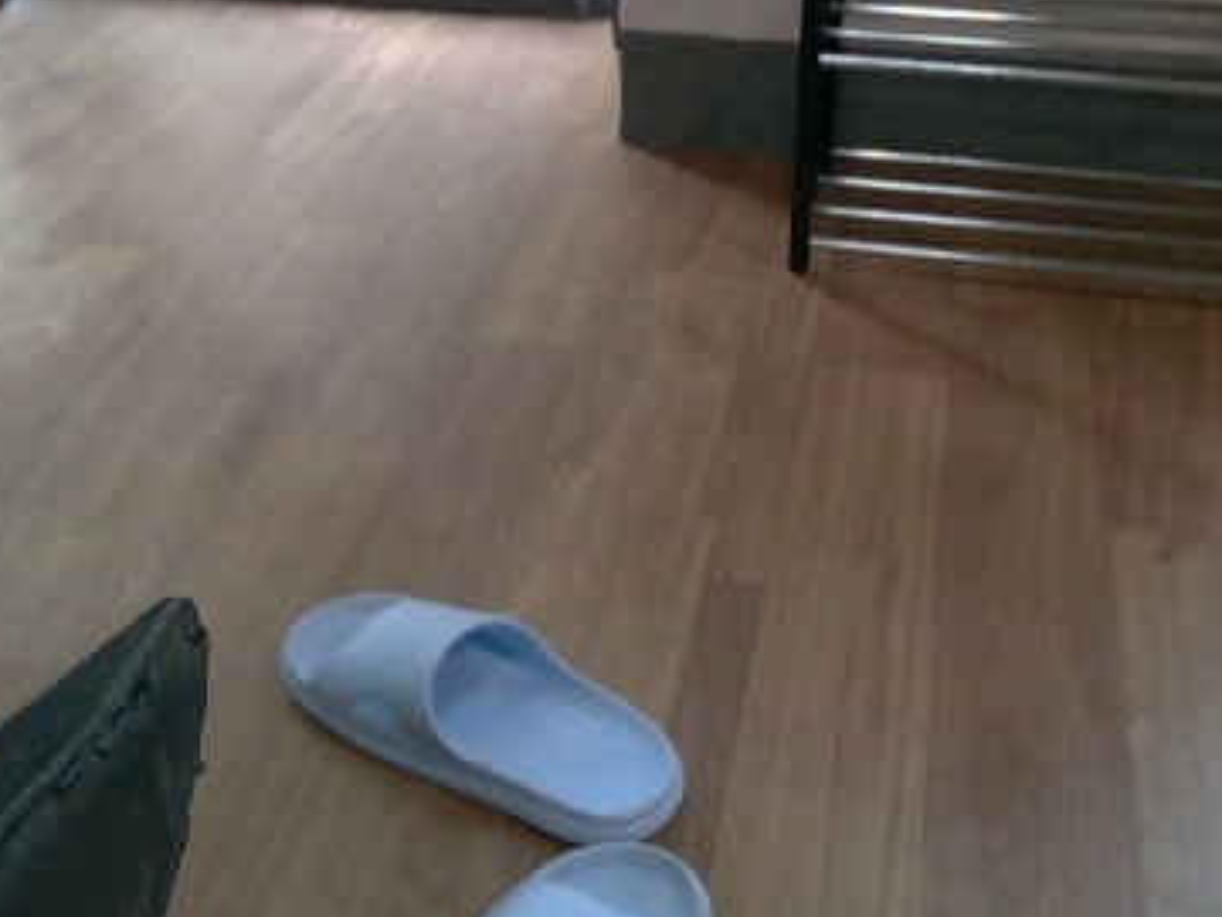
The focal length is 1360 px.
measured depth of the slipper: 0.723 m
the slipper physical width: 0.093 m
